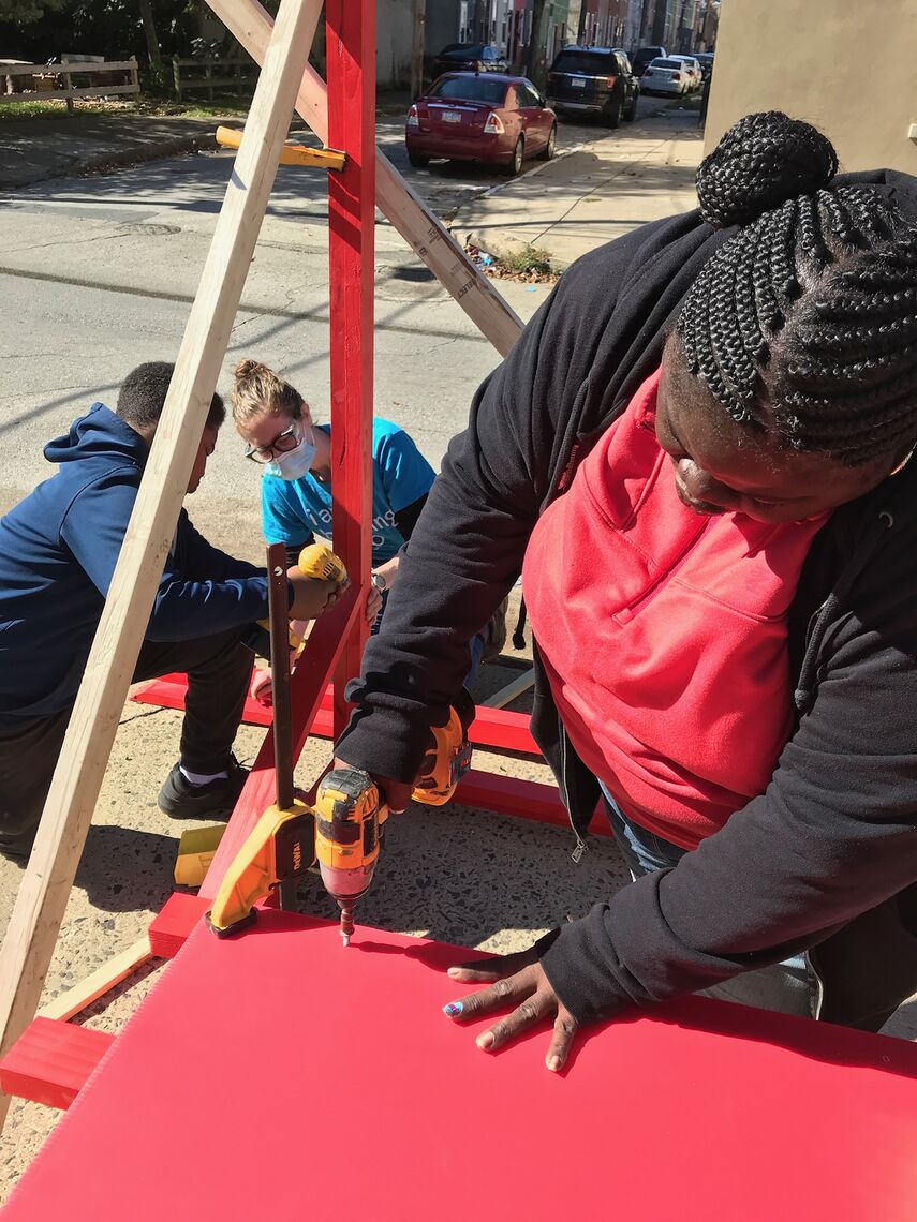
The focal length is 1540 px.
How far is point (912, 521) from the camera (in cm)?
127.2
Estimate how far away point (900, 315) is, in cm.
121.1
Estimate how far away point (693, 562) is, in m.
1.420
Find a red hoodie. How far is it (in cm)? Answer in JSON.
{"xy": [663, 631], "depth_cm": 142.4}
